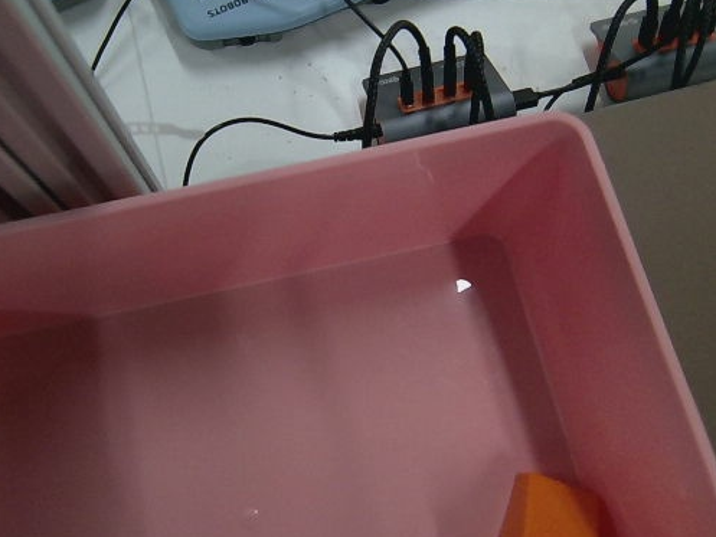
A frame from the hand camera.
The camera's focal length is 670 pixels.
What depth would a depth sensor at the camera report for point x=61, y=228?
1: 23.9 centimetres
2: 43.8 centimetres

1

What depth would a depth sensor at the camera report for point x=36, y=400?
1: 52.7 centimetres
2: 18.7 centimetres
3: 31.4 centimetres

3

What depth would a depth sensor at the camera report for point x=300, y=41?
1: 25.4 centimetres
2: 51.9 centimetres
3: 217.4 centimetres
4: 106.3 centimetres

2

What depth would a depth sensor at the camera report for point x=520, y=481?
1: 102.5 centimetres
2: 55.2 centimetres
3: 29.7 centimetres
4: 190.5 centimetres

3

